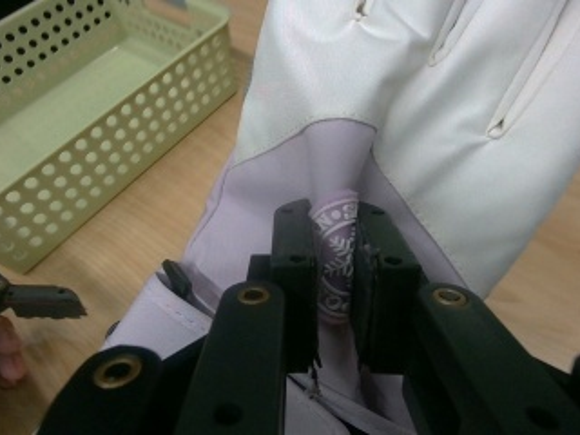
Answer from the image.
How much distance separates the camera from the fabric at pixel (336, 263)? The distance between the camera and the fabric at pixel (336, 263) comes out to 9.8 cm.
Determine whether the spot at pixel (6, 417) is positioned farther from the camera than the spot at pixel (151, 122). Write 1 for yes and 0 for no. 0
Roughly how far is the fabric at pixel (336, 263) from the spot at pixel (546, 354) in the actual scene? As the crow flies, the fabric at pixel (336, 263) to the spot at pixel (546, 354) is 23.0 cm.
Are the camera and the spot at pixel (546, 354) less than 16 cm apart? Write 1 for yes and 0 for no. 0
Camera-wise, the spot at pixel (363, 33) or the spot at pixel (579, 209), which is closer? Looking at the spot at pixel (363, 33) and the spot at pixel (579, 209), the camera sits closer to the spot at pixel (363, 33).
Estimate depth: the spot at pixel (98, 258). Seen from the camera, the spot at pixel (98, 258) lies at a depth of 32.6 cm.
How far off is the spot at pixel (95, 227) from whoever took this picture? The range from the camera to the spot at pixel (95, 227) is 34.3 cm.
